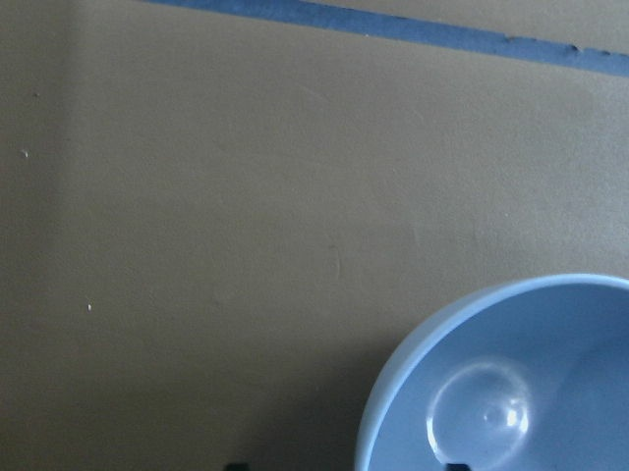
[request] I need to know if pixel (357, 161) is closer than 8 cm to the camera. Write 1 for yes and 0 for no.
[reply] 0
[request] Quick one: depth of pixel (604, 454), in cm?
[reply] 18.3 cm
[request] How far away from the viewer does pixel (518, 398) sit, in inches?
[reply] 7.4 in
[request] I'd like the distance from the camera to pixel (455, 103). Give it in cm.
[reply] 19.2 cm
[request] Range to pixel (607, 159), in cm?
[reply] 19.9 cm
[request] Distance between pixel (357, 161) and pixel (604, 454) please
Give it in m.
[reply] 0.155 m
